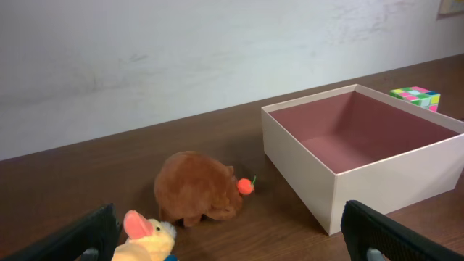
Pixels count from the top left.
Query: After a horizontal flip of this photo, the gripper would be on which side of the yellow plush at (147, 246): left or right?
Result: left
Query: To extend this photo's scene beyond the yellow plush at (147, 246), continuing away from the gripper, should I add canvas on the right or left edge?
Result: left
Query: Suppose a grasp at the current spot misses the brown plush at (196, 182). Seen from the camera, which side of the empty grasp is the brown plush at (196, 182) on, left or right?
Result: left
